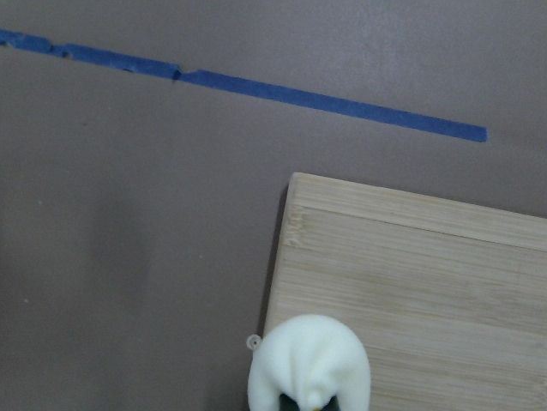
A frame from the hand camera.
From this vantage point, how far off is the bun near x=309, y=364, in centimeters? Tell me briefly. The bun near x=309, y=364 lies at roughly 16 centimeters from the camera.
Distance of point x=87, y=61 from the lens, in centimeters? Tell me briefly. The depth of point x=87, y=61 is 24 centimeters.
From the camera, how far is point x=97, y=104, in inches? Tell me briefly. Measured from the camera, point x=97, y=104 is 9 inches away.
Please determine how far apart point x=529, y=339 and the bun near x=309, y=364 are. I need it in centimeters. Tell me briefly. The Euclidean distance from point x=529, y=339 to the bun near x=309, y=364 measures 15 centimeters.
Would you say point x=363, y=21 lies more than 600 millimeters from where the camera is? No
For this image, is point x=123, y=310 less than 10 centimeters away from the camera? No
